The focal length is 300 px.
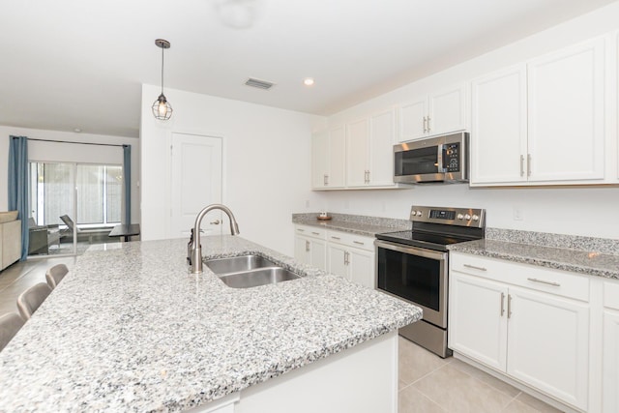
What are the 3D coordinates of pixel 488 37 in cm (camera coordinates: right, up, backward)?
(142, 134, -234)

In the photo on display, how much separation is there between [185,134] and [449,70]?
9.86 feet

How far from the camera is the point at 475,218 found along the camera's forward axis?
2.72m

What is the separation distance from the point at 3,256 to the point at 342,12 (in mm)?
6250

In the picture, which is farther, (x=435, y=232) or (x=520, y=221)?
(x=435, y=232)

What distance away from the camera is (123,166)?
20.9 feet

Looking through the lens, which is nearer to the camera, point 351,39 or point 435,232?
point 351,39

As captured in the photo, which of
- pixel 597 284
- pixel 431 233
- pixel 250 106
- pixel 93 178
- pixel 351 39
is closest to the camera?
pixel 597 284

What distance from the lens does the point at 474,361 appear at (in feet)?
7.30

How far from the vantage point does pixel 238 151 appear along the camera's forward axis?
13.0 feet

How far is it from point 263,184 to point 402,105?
82.5 inches

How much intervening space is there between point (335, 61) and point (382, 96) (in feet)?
3.66

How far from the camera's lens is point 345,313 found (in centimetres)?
98

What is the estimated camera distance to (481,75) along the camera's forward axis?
2414mm

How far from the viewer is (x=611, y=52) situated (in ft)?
5.79

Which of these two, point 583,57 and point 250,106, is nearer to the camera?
point 583,57

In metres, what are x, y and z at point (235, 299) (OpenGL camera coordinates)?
(-0.27, -0.34, -1.10)

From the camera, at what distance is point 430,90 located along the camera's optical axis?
3080 mm

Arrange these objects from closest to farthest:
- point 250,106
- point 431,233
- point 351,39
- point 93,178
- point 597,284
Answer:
point 597,284 < point 351,39 < point 431,233 < point 250,106 < point 93,178

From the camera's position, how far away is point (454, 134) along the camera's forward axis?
256 centimetres

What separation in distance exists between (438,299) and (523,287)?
63cm

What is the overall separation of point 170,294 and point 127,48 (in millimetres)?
2450

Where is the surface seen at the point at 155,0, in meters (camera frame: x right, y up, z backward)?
(-1.01, 1.35, -1.94)
